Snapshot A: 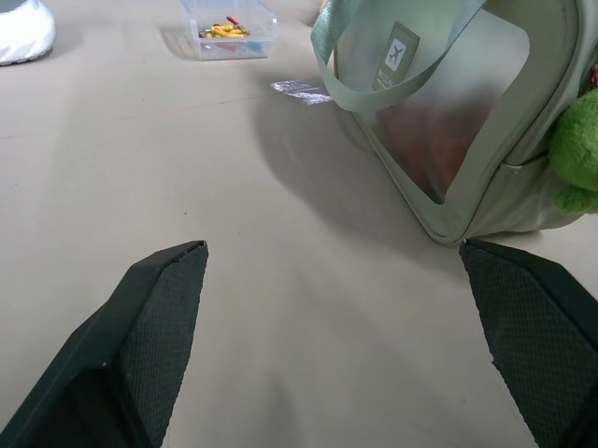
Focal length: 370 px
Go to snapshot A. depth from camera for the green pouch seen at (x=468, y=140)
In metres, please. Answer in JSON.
{"estimate_m": 0.196}
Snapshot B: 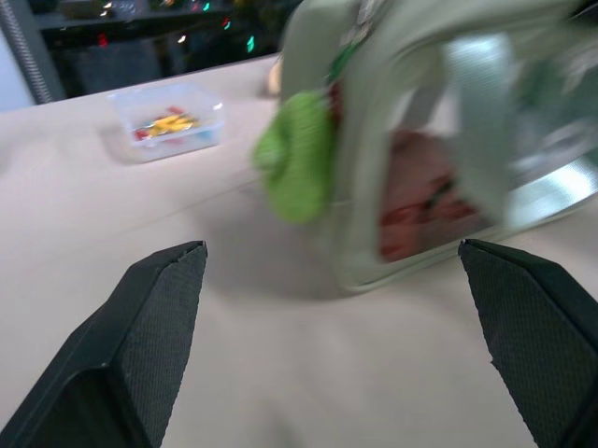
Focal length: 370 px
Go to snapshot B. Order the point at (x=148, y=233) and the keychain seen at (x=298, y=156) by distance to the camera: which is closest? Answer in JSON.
{"estimate": "keychain seen at (x=298, y=156)"}
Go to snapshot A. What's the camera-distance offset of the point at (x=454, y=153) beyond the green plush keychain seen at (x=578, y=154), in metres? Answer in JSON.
{"estimate_m": 0.046}
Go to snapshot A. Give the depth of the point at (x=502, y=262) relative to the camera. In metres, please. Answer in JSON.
{"estimate_m": 0.078}
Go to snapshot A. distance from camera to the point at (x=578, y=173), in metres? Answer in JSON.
{"estimate_m": 0.164}
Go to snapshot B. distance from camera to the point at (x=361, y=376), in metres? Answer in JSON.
{"estimate_m": 0.178}
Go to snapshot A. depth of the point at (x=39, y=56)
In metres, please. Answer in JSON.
{"estimate_m": 0.366}
